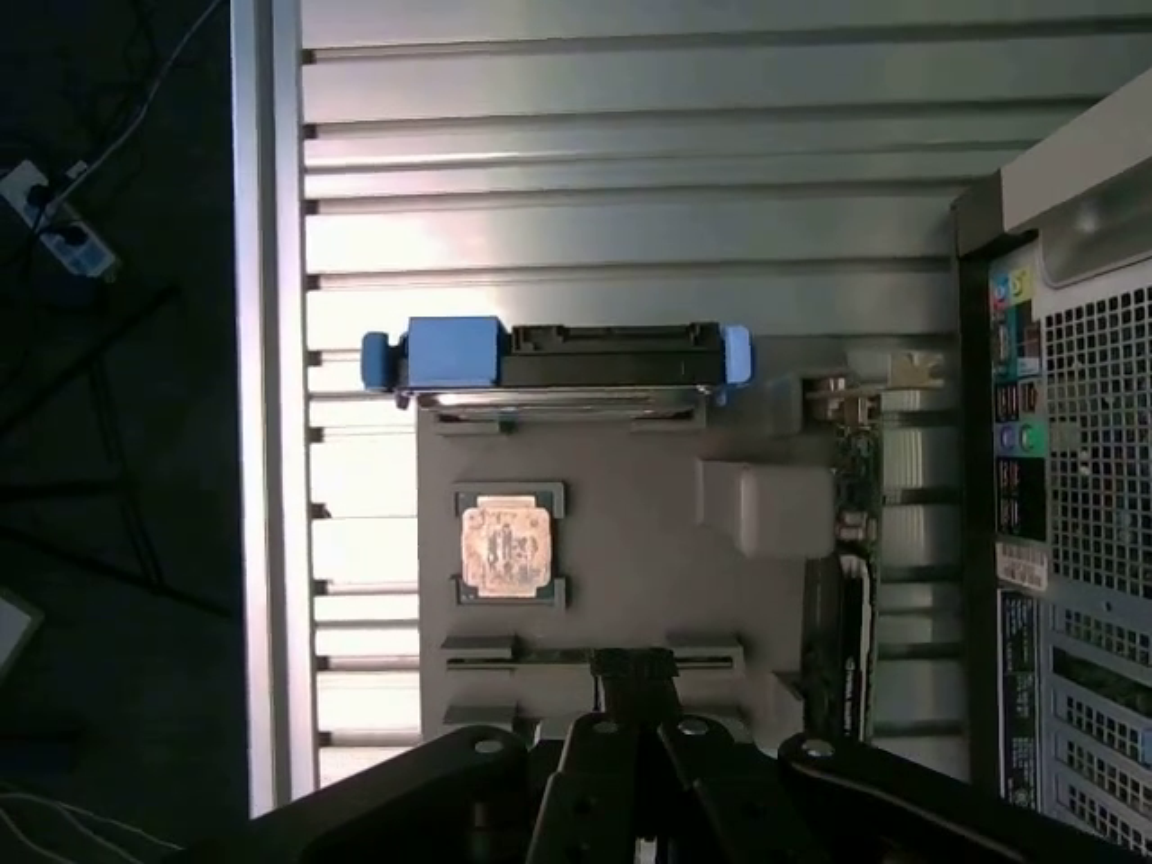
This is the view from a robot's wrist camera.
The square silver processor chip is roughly 0.043m across.
